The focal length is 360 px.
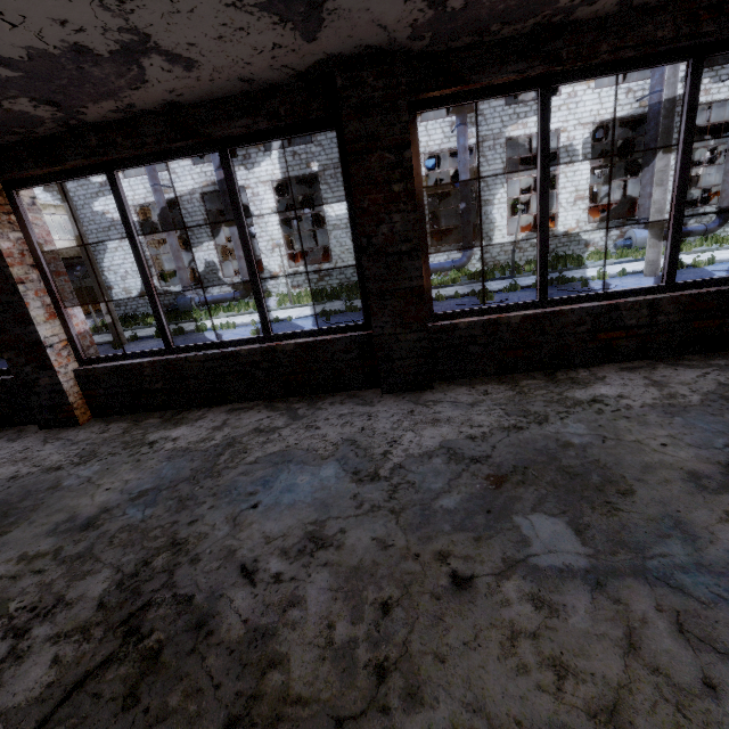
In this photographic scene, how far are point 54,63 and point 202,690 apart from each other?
3967 millimetres

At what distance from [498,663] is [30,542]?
3225mm

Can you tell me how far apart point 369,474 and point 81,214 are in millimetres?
29025

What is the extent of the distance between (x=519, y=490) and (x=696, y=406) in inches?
76.1

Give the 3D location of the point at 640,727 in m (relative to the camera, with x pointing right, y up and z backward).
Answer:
(0.96, -1.26, -1.27)

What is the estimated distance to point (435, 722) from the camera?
1.36 meters

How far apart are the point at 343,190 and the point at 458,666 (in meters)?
23.1

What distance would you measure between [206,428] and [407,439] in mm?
2288

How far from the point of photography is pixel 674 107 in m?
12.0

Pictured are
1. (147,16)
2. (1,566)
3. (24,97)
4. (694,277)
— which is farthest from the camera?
(694,277)

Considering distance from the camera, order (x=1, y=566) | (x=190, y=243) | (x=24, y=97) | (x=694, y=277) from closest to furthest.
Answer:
(x=1, y=566)
(x=24, y=97)
(x=694, y=277)
(x=190, y=243)

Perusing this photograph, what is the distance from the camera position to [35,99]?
303 cm

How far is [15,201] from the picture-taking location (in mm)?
4113

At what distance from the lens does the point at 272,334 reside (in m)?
4.42

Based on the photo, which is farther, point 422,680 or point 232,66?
point 232,66

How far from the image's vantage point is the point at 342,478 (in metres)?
2.84

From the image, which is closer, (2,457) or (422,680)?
(422,680)

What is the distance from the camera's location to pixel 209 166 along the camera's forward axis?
2162cm

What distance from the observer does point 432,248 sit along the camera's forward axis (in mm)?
22250

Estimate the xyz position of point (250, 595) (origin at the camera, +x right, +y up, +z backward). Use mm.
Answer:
(-626, -1261, -1992)

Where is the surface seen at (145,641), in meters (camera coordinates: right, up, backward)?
(-1.10, -1.39, -1.83)

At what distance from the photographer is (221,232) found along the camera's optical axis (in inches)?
1410
